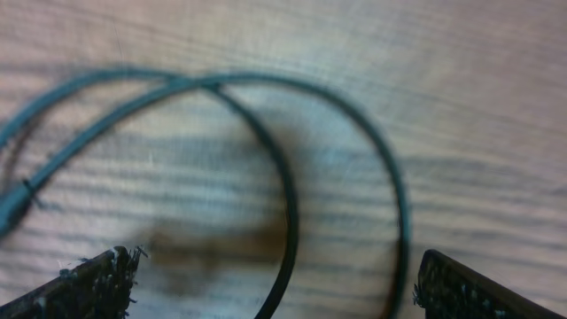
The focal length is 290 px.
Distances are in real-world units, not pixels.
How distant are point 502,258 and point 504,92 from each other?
0.067 metres

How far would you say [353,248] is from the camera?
11.3 centimetres

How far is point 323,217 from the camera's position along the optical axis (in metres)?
0.113

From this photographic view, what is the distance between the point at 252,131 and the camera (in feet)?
0.369

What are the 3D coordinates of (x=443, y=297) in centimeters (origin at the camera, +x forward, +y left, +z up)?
(8.4, -4.8, -4.1)

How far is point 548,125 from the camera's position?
11.6 cm

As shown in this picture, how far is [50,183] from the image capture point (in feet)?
0.361

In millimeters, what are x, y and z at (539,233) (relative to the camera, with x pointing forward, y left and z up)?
(115, -104, -30)

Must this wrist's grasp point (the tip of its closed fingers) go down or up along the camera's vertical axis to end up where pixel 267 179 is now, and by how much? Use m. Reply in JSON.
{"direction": "up", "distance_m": 0.026}

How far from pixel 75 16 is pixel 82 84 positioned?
1.07 inches

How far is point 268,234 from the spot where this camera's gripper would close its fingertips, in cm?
1.8

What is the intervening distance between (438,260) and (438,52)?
0.263 ft

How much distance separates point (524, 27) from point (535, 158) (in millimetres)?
54

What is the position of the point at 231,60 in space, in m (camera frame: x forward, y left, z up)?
(0.113, 0.019, 0.038)

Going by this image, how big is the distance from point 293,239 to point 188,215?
42mm

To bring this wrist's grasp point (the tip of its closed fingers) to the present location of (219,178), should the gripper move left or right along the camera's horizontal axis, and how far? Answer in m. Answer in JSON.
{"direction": "left", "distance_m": 0.024}

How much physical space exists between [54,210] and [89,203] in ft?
0.045

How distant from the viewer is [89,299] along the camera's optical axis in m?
0.072

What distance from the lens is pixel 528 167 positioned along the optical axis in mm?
115

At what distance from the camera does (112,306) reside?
82 mm

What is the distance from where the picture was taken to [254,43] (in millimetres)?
113

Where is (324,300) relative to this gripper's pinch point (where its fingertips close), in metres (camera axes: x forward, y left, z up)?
(0.017, -0.017, -0.021)
